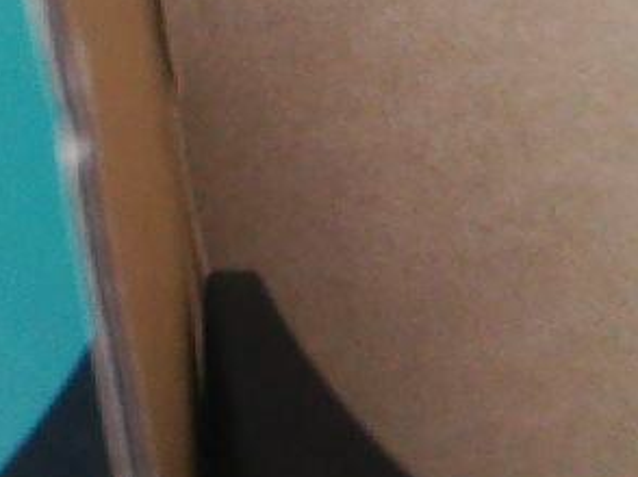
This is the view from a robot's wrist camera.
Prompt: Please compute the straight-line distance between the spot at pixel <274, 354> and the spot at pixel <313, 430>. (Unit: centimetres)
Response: 1.3 centimetres

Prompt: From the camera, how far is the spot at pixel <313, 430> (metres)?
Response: 0.088 metres

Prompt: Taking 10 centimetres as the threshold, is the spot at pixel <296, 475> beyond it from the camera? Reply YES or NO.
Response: NO

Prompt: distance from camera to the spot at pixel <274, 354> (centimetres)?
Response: 9.9 centimetres

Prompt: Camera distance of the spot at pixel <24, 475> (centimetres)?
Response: 8.0 centimetres

